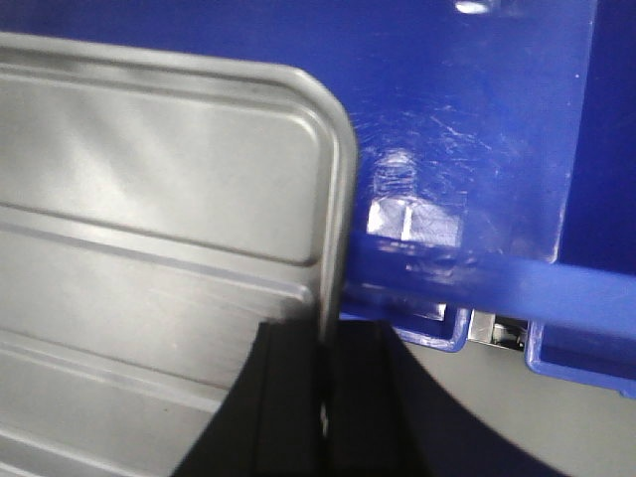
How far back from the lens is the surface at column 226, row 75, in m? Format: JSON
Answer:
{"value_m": 0.117}
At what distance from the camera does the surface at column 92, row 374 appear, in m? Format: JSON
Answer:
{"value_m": 0.144}
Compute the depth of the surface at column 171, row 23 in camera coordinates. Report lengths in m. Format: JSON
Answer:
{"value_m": 0.338}
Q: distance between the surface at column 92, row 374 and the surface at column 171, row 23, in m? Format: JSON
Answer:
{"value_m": 0.267}
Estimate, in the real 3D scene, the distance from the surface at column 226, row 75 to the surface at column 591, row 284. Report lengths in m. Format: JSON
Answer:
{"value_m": 0.096}
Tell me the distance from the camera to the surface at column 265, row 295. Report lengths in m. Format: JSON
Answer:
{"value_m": 0.125}
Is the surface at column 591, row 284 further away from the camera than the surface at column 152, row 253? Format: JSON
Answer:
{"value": false}
